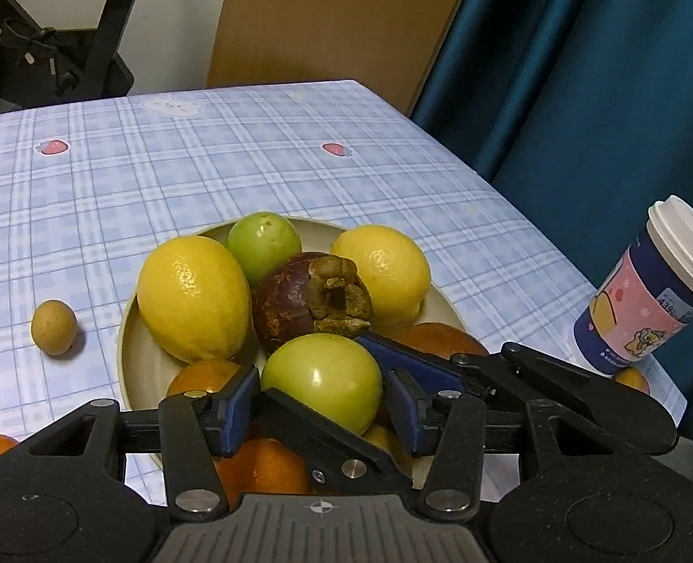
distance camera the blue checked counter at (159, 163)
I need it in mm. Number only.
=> 275
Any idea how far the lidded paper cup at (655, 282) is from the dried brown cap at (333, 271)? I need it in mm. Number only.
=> 197
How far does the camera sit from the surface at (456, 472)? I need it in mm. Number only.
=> 70
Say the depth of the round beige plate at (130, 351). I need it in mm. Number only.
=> 165
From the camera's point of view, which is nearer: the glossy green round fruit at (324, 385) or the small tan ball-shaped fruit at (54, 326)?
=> glossy green round fruit
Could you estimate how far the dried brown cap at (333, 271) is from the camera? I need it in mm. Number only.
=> 163
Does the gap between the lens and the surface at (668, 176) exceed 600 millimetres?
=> No
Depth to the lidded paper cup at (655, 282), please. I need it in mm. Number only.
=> 210
